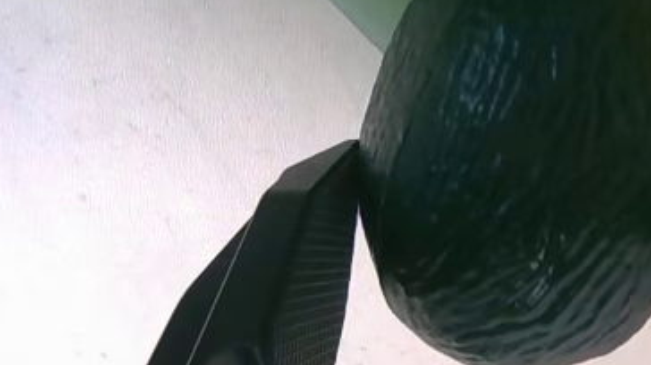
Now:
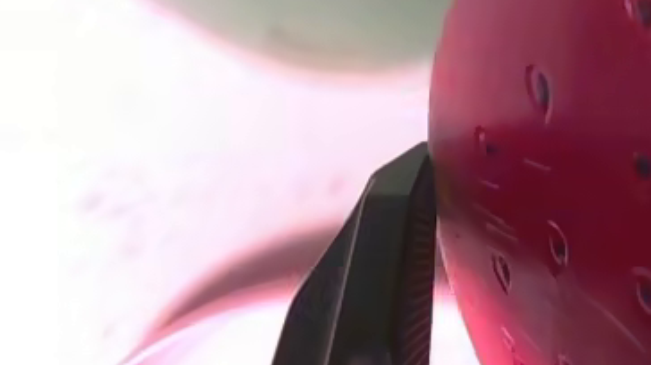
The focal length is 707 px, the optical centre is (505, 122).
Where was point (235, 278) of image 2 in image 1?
out of view
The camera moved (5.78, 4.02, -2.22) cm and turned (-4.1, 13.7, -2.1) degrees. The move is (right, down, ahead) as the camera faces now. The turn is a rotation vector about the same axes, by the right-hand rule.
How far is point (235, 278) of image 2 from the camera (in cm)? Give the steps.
Same point in image 1: out of view, so can't triangulate
Depth ≈ 23.2 cm
